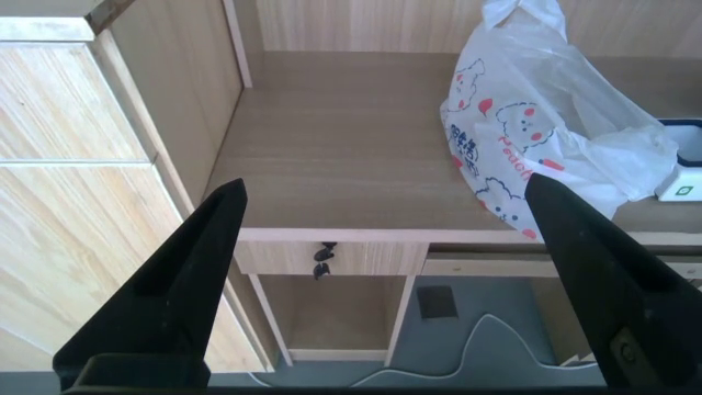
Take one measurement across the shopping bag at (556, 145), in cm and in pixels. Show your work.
Actual size ≈ 31.0 cm
Edge pixels: (467, 41), (614, 213)
Size in the image = sqrt((614 - 467)^2 + (213 - 41)^2) = 226 px
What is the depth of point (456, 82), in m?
0.54
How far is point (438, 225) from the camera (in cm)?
46.1
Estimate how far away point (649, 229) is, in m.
0.46
